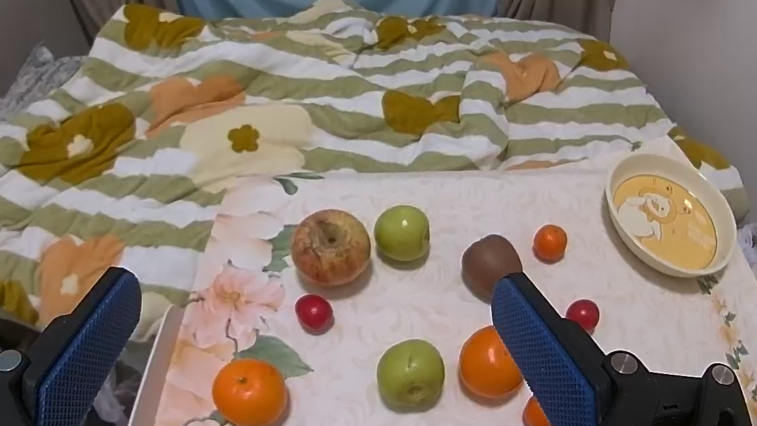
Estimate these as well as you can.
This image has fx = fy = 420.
An arrow in the image starts at the brownish apple and ends at the kiwi. Ignoring vertical movement, which way does it point, right or left?
A. right B. left
A.
If the brownish apple and the kiwi traded places, would the brownish apple then be on the right or left of the kiwi in the photo?
A. left B. right
B.
